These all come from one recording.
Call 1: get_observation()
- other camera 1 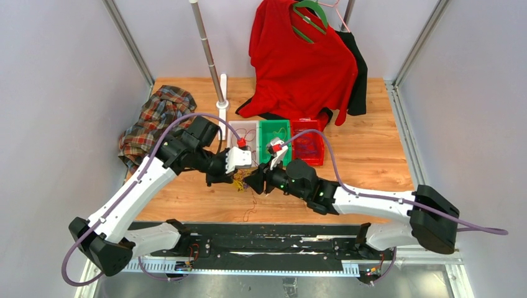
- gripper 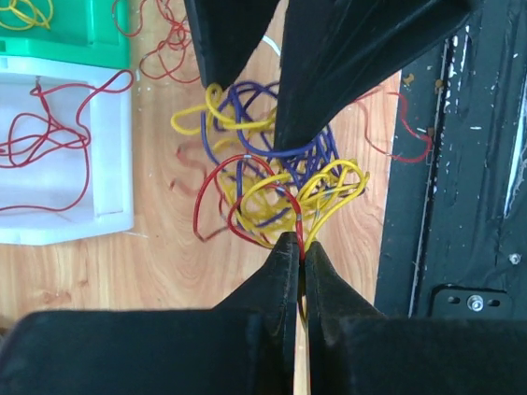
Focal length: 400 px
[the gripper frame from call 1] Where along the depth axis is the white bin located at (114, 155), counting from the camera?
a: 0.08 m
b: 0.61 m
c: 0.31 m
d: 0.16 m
c: 0.31 m

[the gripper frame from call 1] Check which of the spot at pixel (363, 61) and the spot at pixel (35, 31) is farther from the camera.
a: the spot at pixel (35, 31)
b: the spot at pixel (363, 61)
a: the spot at pixel (35, 31)

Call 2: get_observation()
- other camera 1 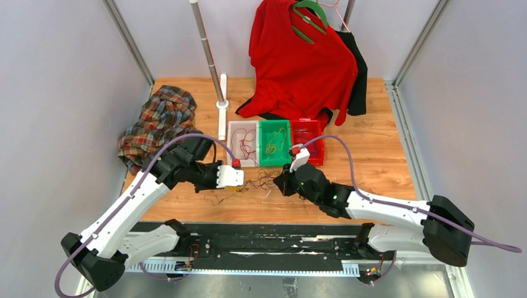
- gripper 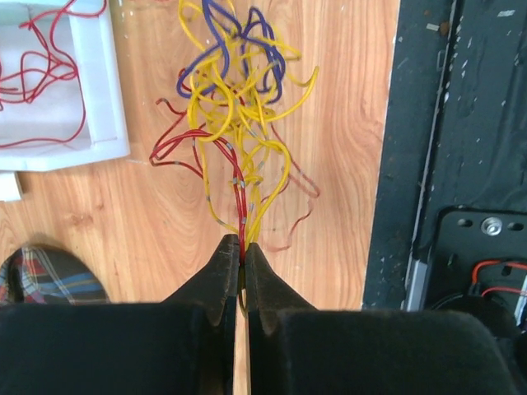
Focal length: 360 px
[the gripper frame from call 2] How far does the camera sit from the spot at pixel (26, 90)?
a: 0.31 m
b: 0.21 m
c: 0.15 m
a: 0.31 m

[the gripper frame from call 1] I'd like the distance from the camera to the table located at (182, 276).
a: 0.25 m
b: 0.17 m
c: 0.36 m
c: 0.36 m

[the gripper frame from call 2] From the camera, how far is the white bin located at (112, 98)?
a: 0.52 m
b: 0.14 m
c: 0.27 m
c: 0.27 m

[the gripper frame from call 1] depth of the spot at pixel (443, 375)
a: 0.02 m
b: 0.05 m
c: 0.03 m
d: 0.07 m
c: 0.03 m

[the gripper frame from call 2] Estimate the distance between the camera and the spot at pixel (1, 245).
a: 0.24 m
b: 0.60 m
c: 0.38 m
c: 0.38 m

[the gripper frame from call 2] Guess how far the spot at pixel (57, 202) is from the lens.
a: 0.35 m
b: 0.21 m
a: 0.35 m

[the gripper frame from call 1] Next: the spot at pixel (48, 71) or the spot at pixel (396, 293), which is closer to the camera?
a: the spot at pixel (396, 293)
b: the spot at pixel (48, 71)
b: the spot at pixel (48, 71)

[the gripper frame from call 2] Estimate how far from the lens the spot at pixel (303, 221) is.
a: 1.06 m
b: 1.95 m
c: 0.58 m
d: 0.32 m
d: 0.32 m

